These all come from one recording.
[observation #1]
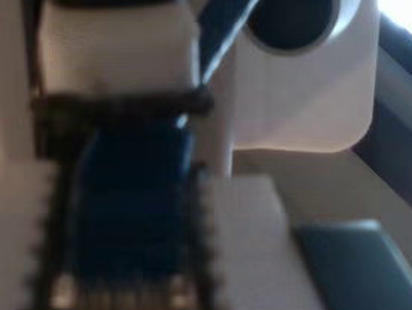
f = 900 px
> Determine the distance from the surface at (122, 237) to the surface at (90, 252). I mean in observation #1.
0.5 cm.
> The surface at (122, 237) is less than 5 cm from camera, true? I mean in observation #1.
No.
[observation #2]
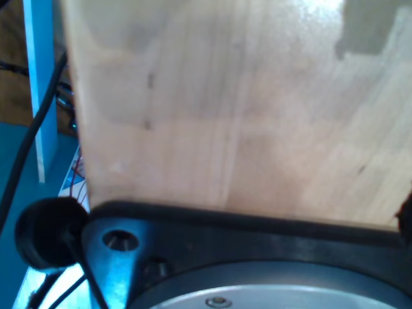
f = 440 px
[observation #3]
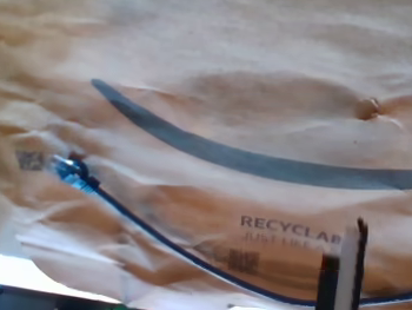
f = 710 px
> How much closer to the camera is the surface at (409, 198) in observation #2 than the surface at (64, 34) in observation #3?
26.3 cm.
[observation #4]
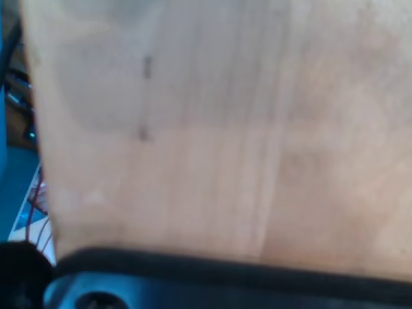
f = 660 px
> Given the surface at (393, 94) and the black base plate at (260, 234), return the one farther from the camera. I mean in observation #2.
The black base plate at (260, 234).
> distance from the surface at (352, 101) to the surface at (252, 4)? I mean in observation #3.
8.2 cm.
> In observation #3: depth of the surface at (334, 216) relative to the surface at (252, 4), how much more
13.6 cm.
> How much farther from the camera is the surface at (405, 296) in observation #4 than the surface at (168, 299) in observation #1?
3.8 cm.
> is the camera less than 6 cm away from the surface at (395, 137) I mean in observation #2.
No.
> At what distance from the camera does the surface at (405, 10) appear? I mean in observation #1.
346.3 cm.
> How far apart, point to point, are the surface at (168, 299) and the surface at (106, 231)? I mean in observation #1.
1.5 cm.
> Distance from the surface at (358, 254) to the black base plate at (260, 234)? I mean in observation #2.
3.2 cm.
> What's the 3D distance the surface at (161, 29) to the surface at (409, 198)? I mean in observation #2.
8.6 cm.
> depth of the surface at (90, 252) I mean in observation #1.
10.7 cm.
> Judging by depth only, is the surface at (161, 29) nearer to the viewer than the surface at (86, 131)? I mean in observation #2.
Yes.
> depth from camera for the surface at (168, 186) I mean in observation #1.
11.8 cm.
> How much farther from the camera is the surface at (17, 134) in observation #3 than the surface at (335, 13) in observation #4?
37.8 cm.
